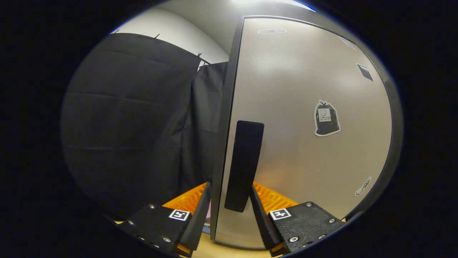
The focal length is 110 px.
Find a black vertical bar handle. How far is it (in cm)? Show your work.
Position in the image: (250, 129)
Opposite edges: (230, 164), (256, 168)
Apparent size = sqrt((256 - 230)^2 + (168 - 164)^2) = 26 px
Real size: about 2.9 cm
Distance from the camera = focal length * real size / apparent size = 110 * 2.9 / 26 = 12.3 cm
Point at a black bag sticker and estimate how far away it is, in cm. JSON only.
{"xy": [326, 124], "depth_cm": 10.6}
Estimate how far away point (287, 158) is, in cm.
12.7
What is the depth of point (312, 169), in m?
0.113
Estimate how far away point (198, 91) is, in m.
0.580
